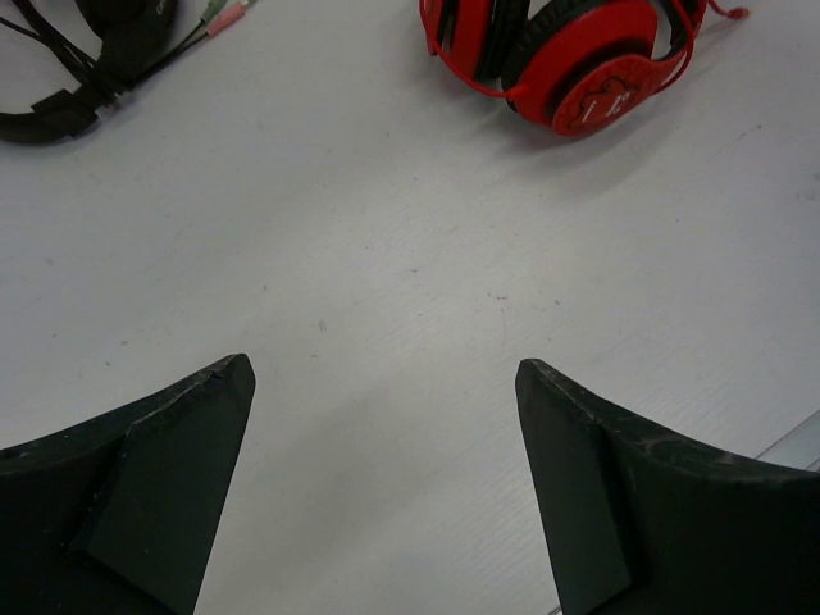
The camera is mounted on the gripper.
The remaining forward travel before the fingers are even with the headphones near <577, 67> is 19.3 centimetres.
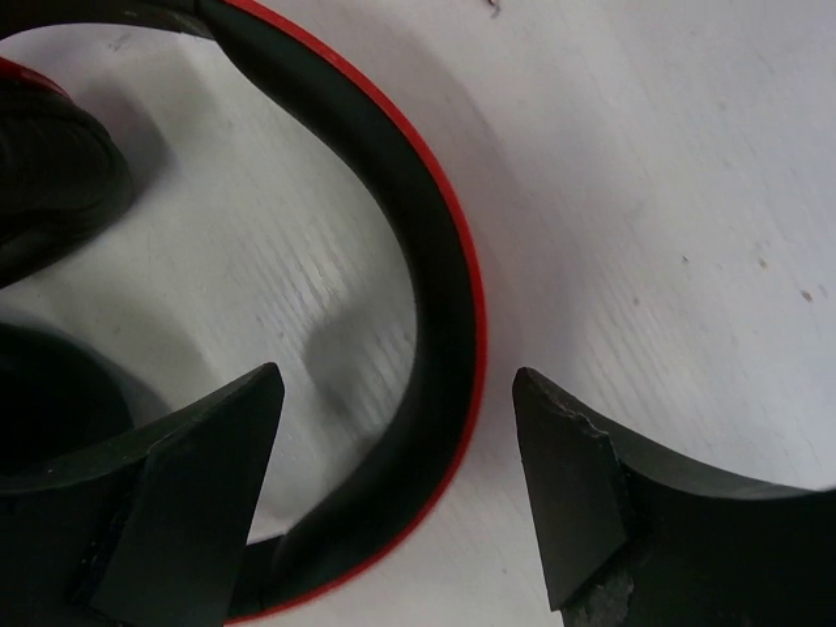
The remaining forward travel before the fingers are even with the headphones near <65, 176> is 1.7 centimetres.
